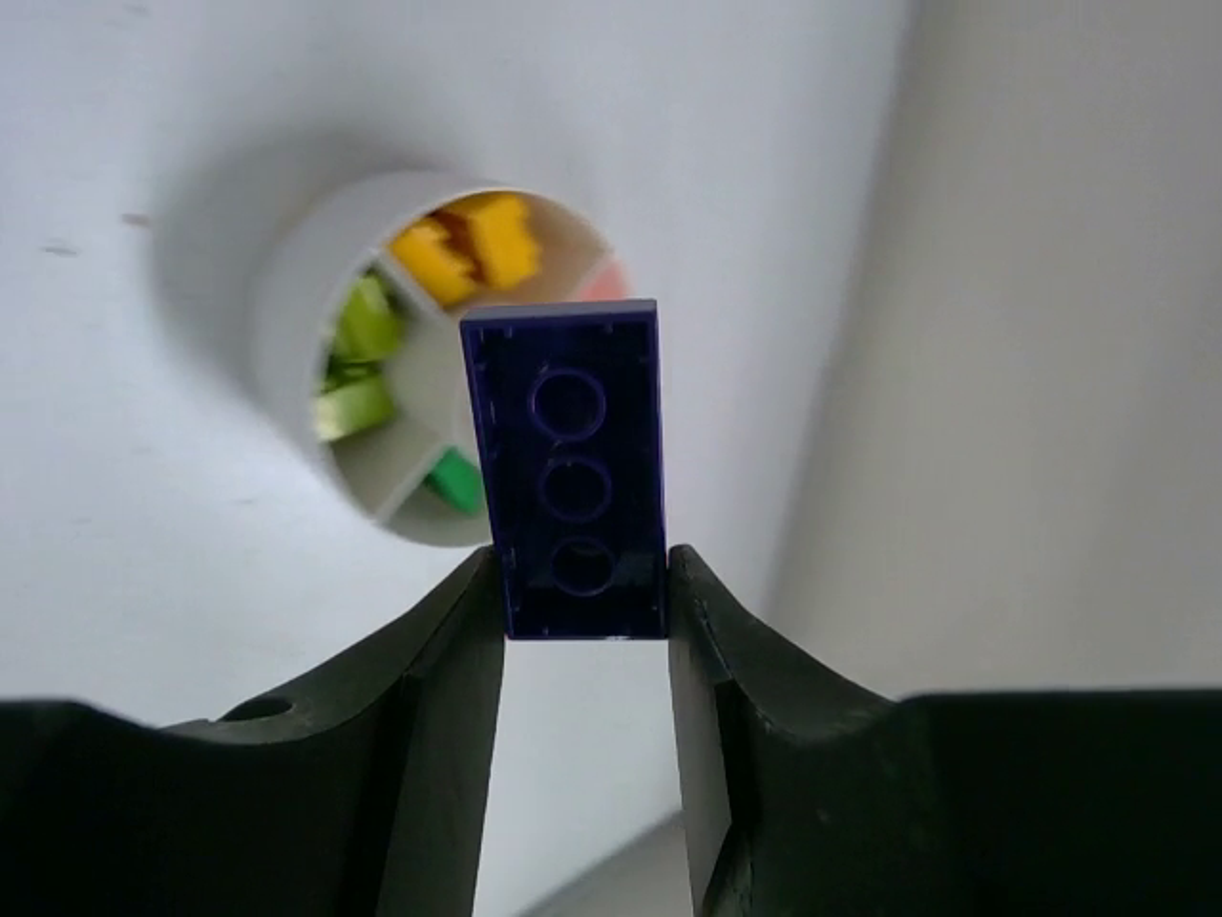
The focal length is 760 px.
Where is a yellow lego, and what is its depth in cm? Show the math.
Pixel: (440, 268)
Edges: (407, 228), (469, 297)
Size in the image = √((469 - 407)² + (297 - 228)²) = 93 px
True size ≈ 3.4 cm
Depth = focal length × true size / size in the image = 760 × 3.4 / 93 = 27.8 cm
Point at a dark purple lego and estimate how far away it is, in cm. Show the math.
Pixel: (562, 377)
Edges: (484, 474), (662, 468)
Size in the image = √((662 - 484)² + (474 - 468)²) = 178 px
True size ≈ 3.0 cm
Depth = focal length × true size / size in the image = 760 × 3.0 / 178 = 12.8 cm
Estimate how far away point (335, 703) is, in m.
0.075
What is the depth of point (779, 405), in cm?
60.9
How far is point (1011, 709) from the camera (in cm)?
3.3
